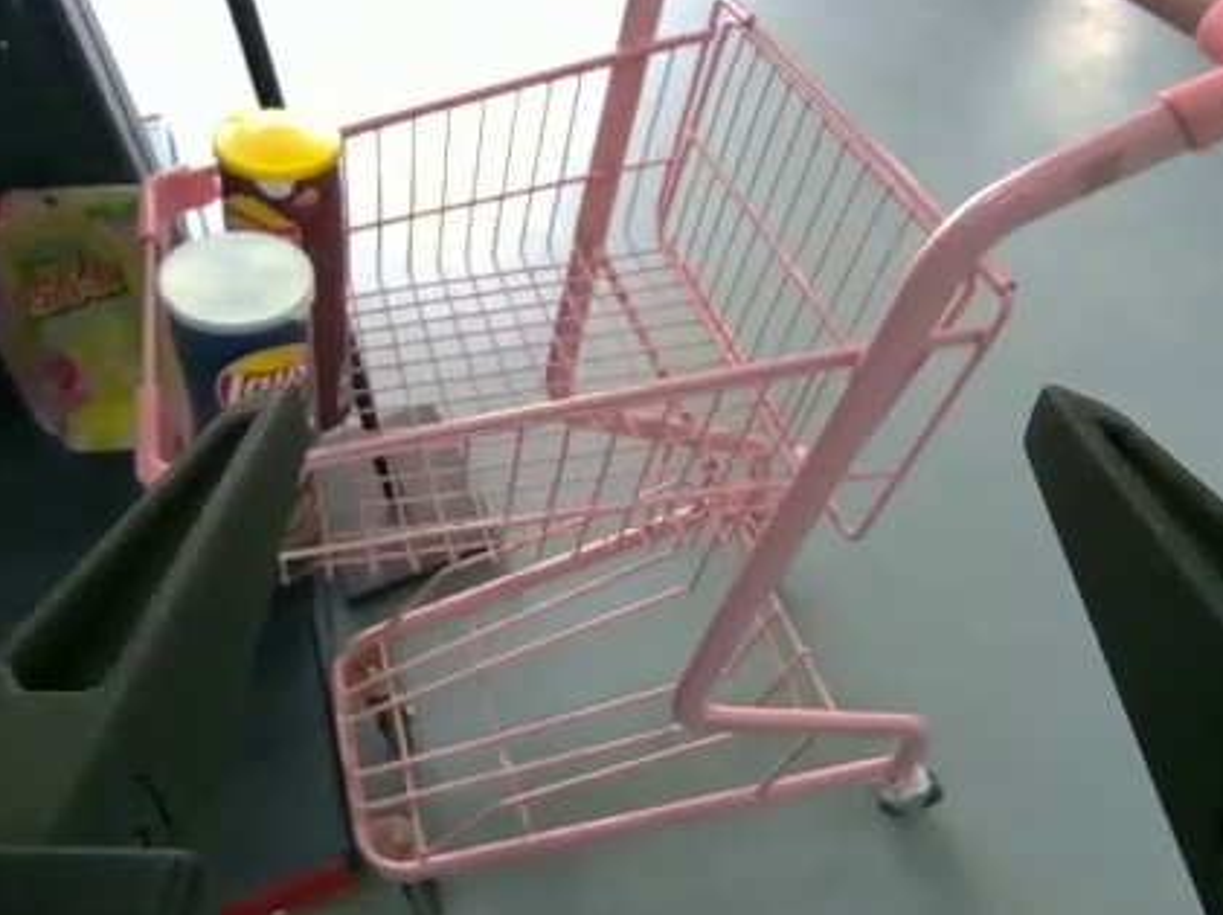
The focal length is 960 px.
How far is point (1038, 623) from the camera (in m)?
1.283
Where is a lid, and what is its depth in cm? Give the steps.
Location: (233, 274)
Edge pixels: (158, 283), (312, 283)
Size in the image = 312 - 158 = 154 px
True size ~ 6.5 cm
Depth = focal length * true size / size in the image = 960 * 6.5 / 154 = 40.5 cm
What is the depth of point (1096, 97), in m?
2.285
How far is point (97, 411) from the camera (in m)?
0.741
